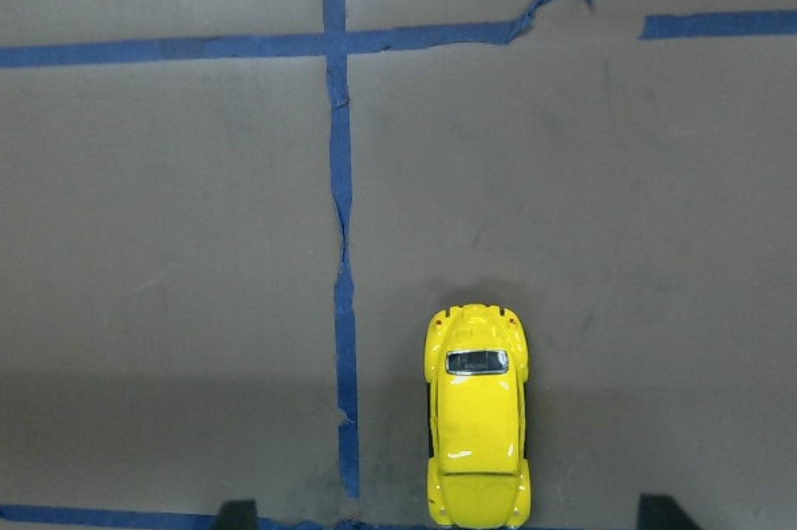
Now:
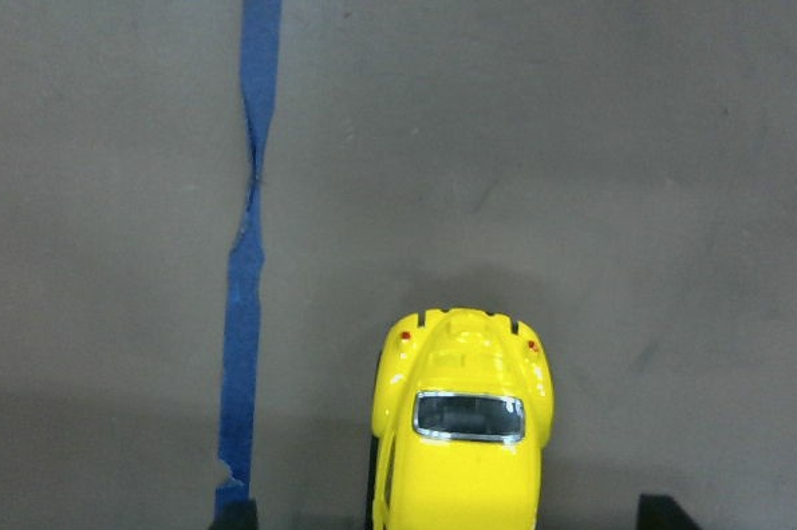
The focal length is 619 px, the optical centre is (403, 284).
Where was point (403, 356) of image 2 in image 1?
[439, 334]
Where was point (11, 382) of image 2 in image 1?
[216, 373]
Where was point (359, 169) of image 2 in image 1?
[403, 230]
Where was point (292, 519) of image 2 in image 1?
[385, 441]
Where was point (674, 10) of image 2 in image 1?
[574, 119]
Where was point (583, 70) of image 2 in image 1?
[525, 160]
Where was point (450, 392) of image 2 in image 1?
[465, 350]
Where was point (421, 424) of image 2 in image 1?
[450, 369]
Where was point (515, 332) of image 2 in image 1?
[502, 314]
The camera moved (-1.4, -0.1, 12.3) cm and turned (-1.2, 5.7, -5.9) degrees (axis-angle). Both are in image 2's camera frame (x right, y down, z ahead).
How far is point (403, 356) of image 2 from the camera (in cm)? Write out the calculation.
Same point in image 1: (439, 334)
Lens distortion: small
Corrected for the turn = (439, 334) rotated by (1.2, -5.7, 5.9) degrees = (373, 321)
Disparity in y = 321 - 356 = -35 px
Pixels from centre = 321 - 284 = 37 px
Depth = (focal length * move down - pixels from centre * move ahead) / disparity = (619 * (-0.1) - 37 * 12.3) / (-35) = (-61.9 - 455.1) / (-35) = -517 / (-35) = 14.8 cm
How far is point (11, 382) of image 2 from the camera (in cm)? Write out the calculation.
Same point in image 1: (216, 373)
Lens distortion: small
Corrected for the turn = (216, 373) rotated by (1.2, -5.7, 5.9) degrees = (139, 339)
Disparity in x = 139 - 11 = 128 px
Pixels from centre = 139 - 403 = -264 px
Depth = (focal length * move right - pixels from centre * move ahead) / disparity = (619 * (-1.4) - (-264) * 12.3) / 128 = (-866.6 - (-3247.2)) / 128 = 2380.6 / 128 = 18.6 cm
